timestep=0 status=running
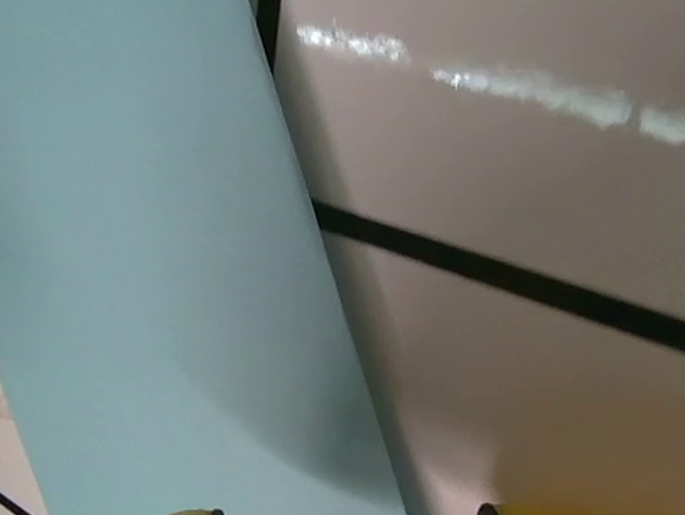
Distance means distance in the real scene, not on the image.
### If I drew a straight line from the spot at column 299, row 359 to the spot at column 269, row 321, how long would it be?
They're about 0.008 m apart.

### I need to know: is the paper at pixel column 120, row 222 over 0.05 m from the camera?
Yes.

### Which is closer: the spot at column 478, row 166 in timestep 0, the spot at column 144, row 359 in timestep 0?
The spot at column 478, row 166 in timestep 0, it seems.

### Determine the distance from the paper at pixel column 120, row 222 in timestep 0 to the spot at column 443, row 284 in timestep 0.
approx 0.062 m

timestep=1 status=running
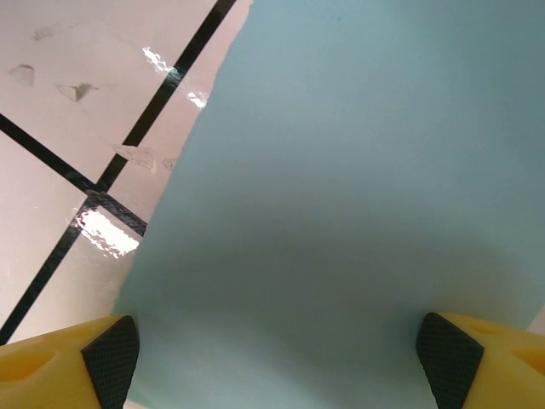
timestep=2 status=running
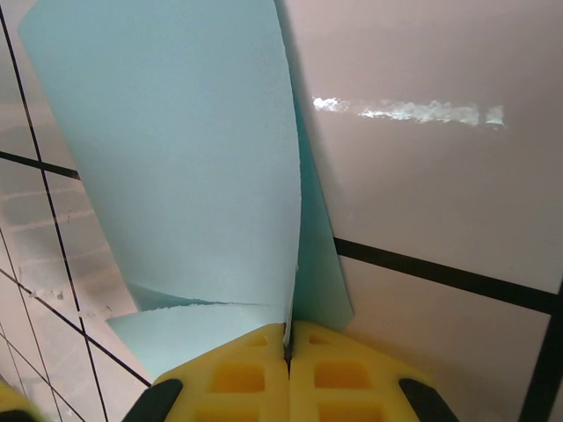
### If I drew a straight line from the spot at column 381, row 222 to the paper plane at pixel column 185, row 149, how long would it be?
Straight line: 0.059 m.

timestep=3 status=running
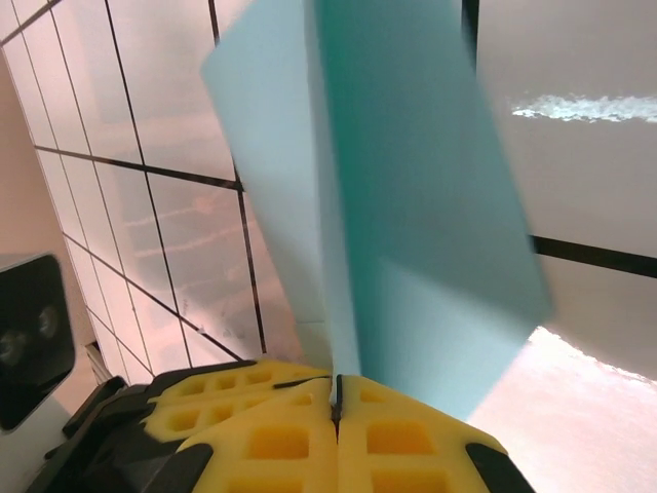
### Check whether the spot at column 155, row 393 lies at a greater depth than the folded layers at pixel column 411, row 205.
Yes.

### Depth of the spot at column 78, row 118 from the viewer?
About 0.300 m.

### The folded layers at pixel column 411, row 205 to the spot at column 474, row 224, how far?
Best guess: 0.019 m.

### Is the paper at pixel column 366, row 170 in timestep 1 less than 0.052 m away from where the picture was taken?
No.

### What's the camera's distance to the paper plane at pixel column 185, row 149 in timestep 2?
0.099 m, roughly.

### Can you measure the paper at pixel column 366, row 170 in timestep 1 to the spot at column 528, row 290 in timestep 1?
Straight line: 0.055 m.

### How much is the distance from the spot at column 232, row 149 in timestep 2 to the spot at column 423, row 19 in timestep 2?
0.050 m

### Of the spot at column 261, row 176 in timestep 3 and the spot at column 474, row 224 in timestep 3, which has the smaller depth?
It looks like the spot at column 474, row 224 in timestep 3 is nearer.

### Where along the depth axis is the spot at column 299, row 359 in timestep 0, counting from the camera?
0.107 m from the camera.

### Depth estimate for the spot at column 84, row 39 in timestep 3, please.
0.242 m.

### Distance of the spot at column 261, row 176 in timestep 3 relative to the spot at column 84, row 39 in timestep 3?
approx 0.179 m

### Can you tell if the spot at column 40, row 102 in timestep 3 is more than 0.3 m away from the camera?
Yes.

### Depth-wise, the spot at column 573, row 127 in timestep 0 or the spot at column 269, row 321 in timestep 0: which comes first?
I'd say the spot at column 573, row 127 in timestep 0.

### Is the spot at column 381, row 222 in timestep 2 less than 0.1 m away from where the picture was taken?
Yes.

